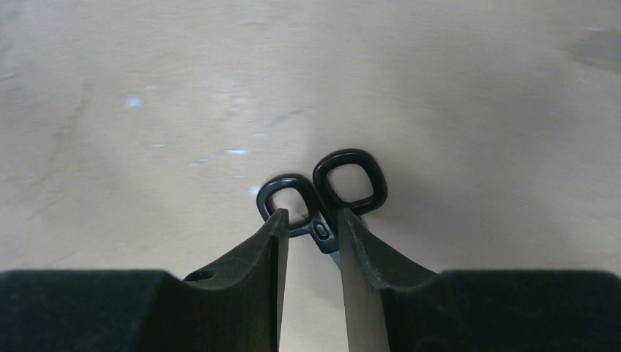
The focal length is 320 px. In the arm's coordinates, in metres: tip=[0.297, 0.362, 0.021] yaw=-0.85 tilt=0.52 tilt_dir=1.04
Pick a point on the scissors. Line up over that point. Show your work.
Scissors: at (322, 199)
Going straight down, the gripper lands at: (315, 207)
Gap right in the picture ≈ 0.003 m
Gap up in the picture ≈ 0.004 m
Picture right, in the arm's axes = (cos(yaw), sin(yaw)) = (cos(-0.85), sin(-0.85)) = (0.660, -0.751)
Picture up, in the arm's axes = (-sin(yaw), cos(yaw)) = (0.751, 0.660)
Move = gap right * picture right + gap up * picture up = 0.003 * (0.660, -0.751) + 0.004 * (0.751, 0.660) = (0.005, 0.000) m
New position = tip + move = (0.297, 0.362) + (0.005, 0.000) = (0.302, 0.362) m
Length of the move = sqrt(0.005^2 + 0.000^2) = 0.005 m
Lined up before the move (within 0.02 m)? 0.005 < 0.02, so yes
